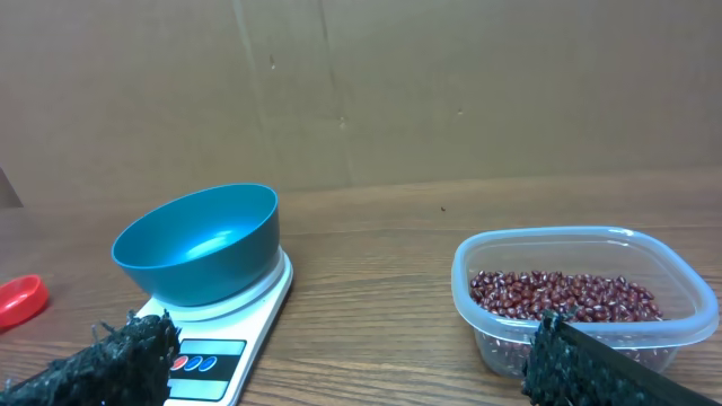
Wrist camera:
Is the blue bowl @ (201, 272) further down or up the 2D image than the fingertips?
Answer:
The blue bowl @ (201, 272) is further up in the 2D image.
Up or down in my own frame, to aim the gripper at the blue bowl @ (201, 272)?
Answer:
In the gripper's frame, pointing straight at the blue bowl @ (201, 272) requires the gripper to move down.
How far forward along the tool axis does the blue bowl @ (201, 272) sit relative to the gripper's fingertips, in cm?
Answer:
Depth-wise, along the approach, the blue bowl lies in front of the fingers by 18.9 cm.
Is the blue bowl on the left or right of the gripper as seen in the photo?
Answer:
Compared with the jaws, the blue bowl is off to the left.
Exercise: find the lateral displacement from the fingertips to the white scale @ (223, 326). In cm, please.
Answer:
The lateral move that lines the hand up with the white scale is 12.8 cm left.
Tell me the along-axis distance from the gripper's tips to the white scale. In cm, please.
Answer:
The white scale lies ahead of the gripper tips, along the gripper axis, by 19.1 cm.
